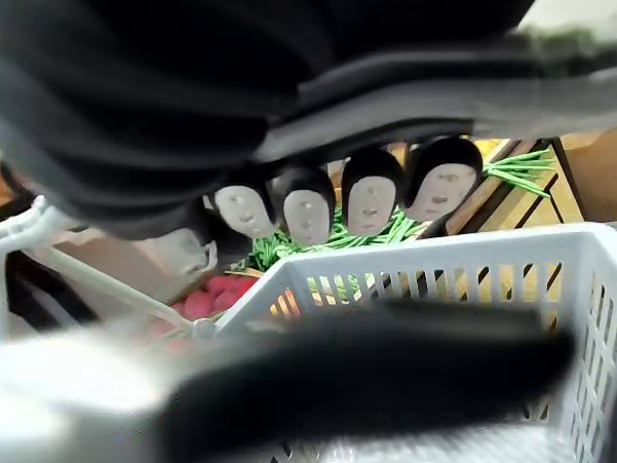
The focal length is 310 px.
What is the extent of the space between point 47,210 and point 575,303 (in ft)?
1.116

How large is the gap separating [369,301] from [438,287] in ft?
0.208

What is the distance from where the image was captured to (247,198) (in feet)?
0.261

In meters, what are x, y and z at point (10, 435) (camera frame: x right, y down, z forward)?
(-0.092, 0.063, 0.089)

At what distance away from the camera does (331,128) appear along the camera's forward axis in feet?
0.217

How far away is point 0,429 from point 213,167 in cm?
10.9

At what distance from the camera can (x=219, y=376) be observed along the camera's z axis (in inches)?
4.93

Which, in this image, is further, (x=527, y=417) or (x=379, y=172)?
(x=527, y=417)

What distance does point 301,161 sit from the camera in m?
0.076

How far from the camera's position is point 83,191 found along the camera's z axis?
0.207ft

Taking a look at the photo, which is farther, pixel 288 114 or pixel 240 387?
pixel 240 387

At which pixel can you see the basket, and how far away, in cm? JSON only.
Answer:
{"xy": [475, 273], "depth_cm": 25.1}

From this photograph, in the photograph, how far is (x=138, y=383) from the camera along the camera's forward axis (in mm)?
111

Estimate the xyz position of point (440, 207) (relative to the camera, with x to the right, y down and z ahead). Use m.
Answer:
(0.036, -0.006, 0.085)

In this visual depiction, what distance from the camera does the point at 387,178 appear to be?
7.5cm

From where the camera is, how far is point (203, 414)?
4.49 inches

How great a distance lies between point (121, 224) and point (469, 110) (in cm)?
8.0
